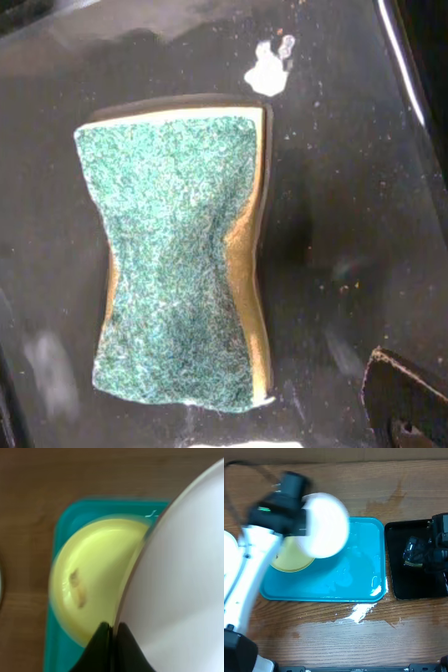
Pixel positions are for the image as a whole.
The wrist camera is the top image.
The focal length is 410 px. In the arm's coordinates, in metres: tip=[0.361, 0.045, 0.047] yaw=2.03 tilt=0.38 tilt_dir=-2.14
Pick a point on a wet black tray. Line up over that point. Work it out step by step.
Wet black tray: pixel (372, 187)
Going straight down, the gripper lands at: (199, 303)
Gap right in the picture ≈ 0.056 m
Gap up in the picture ≈ 0.043 m
Picture right, in the arm's axes = (cos(yaw), sin(yaw)) = (cos(2.03), sin(2.03)) = (-0.443, 0.896)
Picture up, in the arm's axes = (-sin(yaw), cos(yaw)) = (-0.896, -0.443)
Move = gap right × picture right + gap up × picture up = 0.056 × (-0.443, 0.896) + 0.043 × (-0.896, -0.443) = (-0.063, 0.031) m
Goal = tip + move = (0.361, 0.045) + (-0.063, 0.031) = (0.298, 0.076) m
Distance to move = √((-0.063)² + 0.031²) = 0.070 m
Lined up to begin with (within 0.02 m)? 0.070 ≥ 0.02, so no
